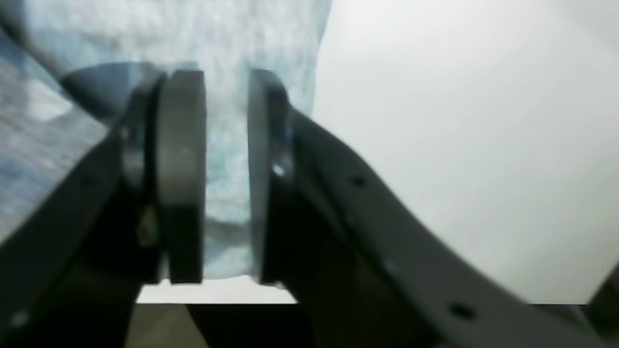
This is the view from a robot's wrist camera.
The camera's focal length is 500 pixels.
The depth at the surface at (394,129) is 22.2 cm.
The Euclidean distance from the surface at (467,86) to the surface at (472,29) measures 2.8 cm.
The segment joining the surface at (618,189) and the surface at (394,301) has a length of 34.0 cm.
Measured from the camera, the surface at (550,146) is 28.7 cm away.
